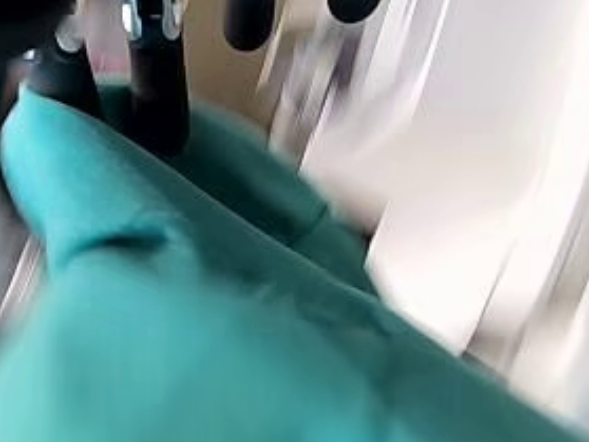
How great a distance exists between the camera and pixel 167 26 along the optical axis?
159 mm

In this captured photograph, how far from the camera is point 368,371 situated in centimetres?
11.0

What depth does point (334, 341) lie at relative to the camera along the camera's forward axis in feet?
0.370

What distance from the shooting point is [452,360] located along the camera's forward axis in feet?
0.382
